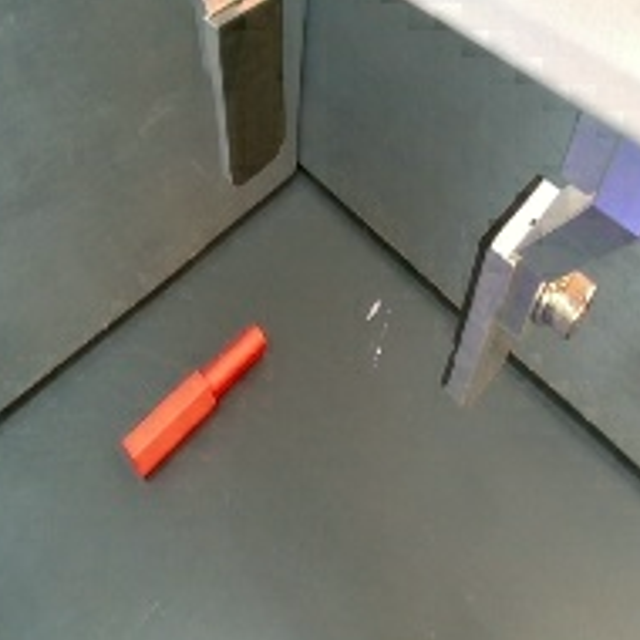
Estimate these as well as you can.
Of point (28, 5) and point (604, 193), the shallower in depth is point (604, 193).
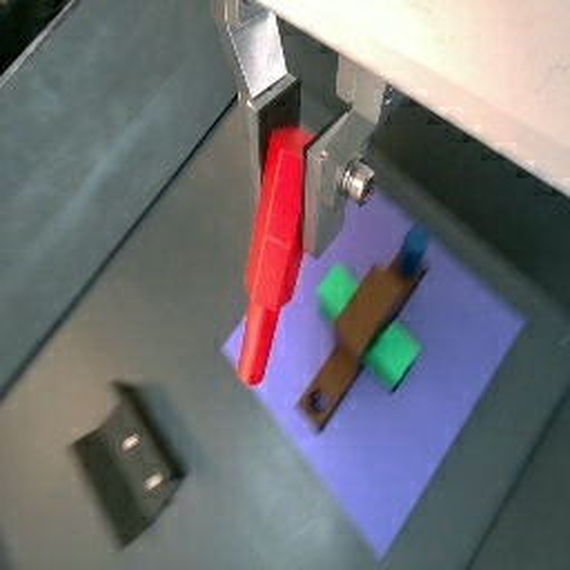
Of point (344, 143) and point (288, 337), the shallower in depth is point (344, 143).
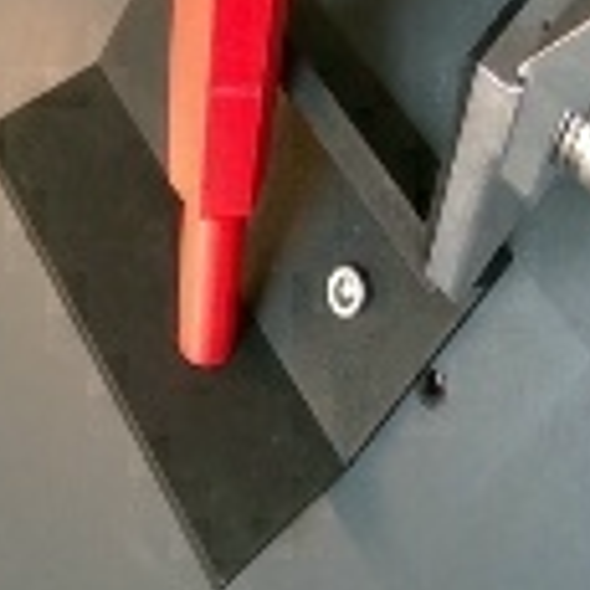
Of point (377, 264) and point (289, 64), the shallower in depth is point (289, 64).
